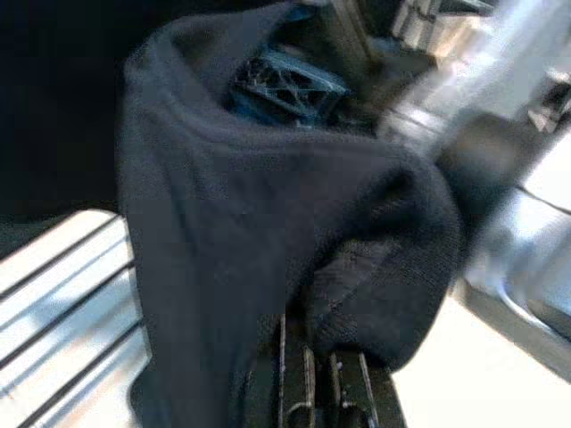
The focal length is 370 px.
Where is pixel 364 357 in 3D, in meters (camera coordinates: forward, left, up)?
(0.072, -0.015, -0.028)

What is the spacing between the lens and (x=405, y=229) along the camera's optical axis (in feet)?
0.241

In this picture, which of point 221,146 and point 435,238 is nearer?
point 435,238

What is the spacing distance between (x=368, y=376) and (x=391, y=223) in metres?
0.030

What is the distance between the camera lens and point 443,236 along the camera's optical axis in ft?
0.238

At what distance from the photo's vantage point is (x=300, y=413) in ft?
0.220

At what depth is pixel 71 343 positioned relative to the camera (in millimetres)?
746

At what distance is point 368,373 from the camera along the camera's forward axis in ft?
0.222

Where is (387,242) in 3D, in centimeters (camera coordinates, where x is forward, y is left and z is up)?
(7.5, -2.1, -0.5)

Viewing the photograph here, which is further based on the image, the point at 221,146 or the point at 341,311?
the point at 221,146

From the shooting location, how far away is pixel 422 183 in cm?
7.0

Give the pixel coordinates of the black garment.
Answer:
(267, 232)

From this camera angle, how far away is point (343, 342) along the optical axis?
0.236 feet

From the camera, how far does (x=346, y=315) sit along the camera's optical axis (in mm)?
72

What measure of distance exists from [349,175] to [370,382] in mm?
40

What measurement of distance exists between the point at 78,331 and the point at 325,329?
84.8cm

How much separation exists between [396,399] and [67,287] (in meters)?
0.883

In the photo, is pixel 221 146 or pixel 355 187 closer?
pixel 355 187
